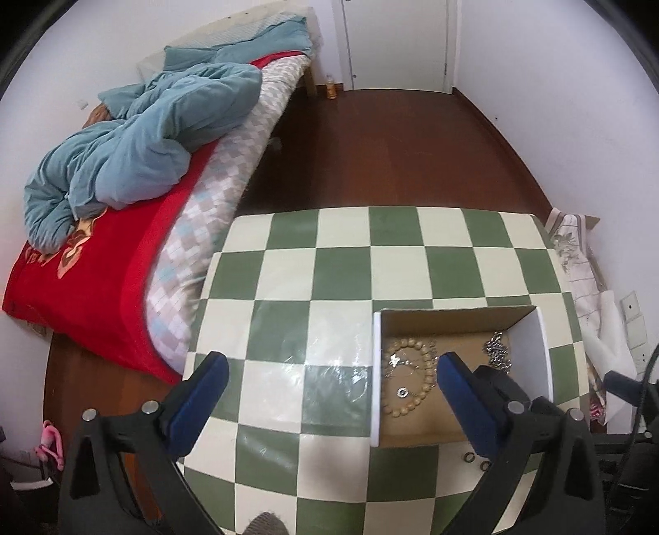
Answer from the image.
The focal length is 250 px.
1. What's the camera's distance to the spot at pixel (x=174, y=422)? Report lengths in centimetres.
6.0 cm.
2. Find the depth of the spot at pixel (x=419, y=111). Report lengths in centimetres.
143.6 cm.
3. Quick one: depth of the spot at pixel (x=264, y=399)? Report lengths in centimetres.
26.5 cm.
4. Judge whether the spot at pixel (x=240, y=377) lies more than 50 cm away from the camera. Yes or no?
No.
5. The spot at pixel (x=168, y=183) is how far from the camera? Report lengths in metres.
0.399 m.
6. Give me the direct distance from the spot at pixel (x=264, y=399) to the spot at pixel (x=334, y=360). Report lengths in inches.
3.8 in.
